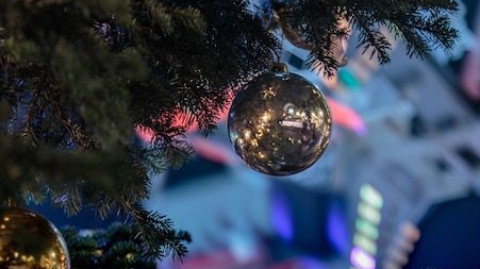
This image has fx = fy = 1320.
To grasp the christmas ornament at 279,122, the gripper must open about 7.9 centimeters.
From the viewpoint of this photo, the christmas ornament at 279,122 is 101.9 centimeters away.
